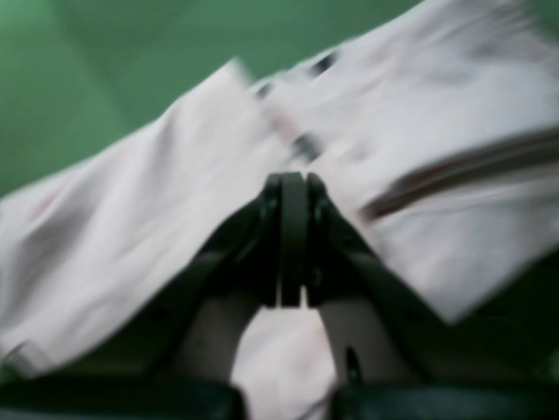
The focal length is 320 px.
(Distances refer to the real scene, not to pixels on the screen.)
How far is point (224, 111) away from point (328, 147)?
77 mm

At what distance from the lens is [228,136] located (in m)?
0.218

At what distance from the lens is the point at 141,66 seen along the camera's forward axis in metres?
0.249

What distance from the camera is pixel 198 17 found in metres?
0.264

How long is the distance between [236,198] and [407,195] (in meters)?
0.113

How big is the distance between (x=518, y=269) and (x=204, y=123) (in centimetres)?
22.9

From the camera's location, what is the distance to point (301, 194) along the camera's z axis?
0.103m

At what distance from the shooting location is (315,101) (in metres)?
0.229

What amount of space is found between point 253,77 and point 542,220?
0.757 ft

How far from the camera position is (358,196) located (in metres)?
0.204

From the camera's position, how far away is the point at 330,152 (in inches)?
8.45

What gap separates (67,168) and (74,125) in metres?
0.034

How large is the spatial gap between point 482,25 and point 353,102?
12.1cm

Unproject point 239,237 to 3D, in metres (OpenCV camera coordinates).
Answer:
(-0.011, 0.008, 0.088)

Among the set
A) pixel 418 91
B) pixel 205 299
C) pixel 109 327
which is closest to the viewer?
pixel 205 299

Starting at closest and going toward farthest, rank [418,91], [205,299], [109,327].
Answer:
1. [205,299]
2. [109,327]
3. [418,91]

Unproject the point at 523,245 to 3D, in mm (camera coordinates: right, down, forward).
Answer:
(160, 24, 202)

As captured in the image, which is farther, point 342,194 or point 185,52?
point 185,52

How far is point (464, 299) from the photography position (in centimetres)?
19.0

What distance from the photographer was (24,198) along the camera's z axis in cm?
19.9

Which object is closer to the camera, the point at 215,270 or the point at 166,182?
the point at 215,270

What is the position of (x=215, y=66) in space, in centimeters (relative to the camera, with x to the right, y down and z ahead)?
(-5.1, -11.3, 25.2)

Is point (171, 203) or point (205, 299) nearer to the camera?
point (205, 299)
